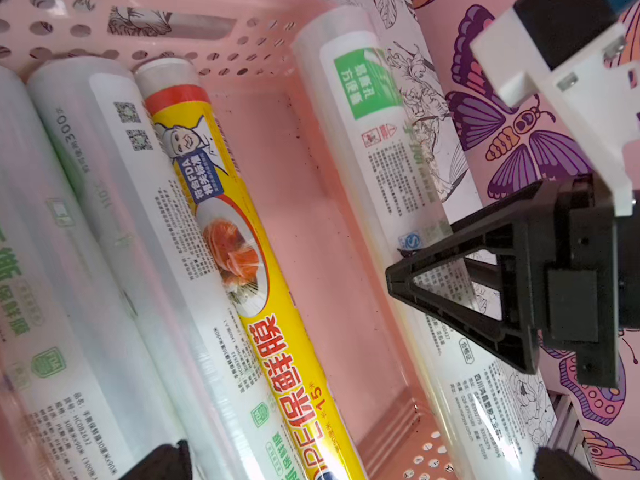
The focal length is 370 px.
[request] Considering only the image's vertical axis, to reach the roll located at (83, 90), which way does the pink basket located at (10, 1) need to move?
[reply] down
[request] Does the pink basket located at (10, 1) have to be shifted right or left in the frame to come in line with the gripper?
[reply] right
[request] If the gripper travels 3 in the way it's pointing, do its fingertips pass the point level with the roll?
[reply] no
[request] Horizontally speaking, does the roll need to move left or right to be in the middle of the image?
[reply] right
